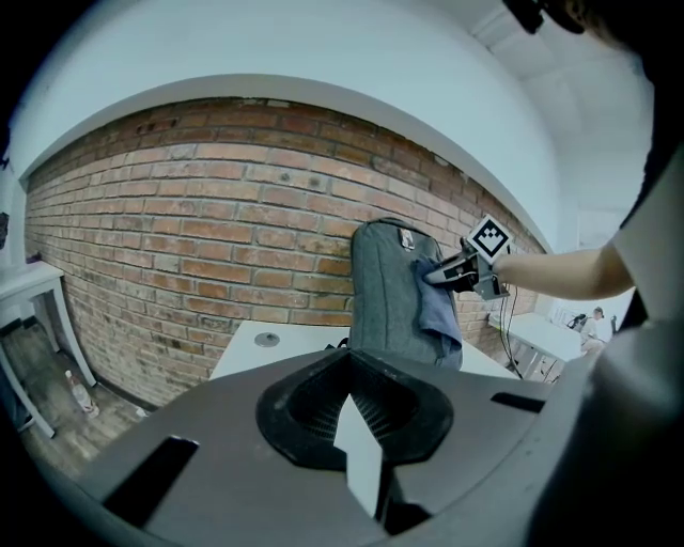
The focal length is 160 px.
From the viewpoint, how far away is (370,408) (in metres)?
0.082

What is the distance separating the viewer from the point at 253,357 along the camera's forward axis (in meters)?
0.315

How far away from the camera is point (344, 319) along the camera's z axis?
1.768ft

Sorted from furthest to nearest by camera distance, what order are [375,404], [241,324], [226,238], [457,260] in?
[241,324] > [226,238] > [457,260] > [375,404]

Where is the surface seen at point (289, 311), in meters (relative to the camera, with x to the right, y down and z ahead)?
(-0.176, 0.126, 0.483)

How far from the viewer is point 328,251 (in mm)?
479

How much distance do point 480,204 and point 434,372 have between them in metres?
0.897

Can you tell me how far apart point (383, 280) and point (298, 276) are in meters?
0.261

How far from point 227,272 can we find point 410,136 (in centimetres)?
71.0

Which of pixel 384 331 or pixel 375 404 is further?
pixel 384 331

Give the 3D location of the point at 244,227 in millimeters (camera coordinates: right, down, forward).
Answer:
(-284, -125, 401)

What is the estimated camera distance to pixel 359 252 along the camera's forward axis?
36.9 cm

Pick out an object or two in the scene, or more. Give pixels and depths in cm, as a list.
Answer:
- upright backpack (383, 300): 29.8 cm
- cloth (439, 312): 29.8 cm

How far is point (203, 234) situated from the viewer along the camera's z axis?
37.2 cm

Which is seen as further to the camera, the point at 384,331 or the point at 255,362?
the point at 255,362

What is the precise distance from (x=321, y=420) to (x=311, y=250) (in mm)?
428

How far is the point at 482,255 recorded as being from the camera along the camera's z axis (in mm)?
236

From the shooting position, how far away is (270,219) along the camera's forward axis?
41.8 centimetres
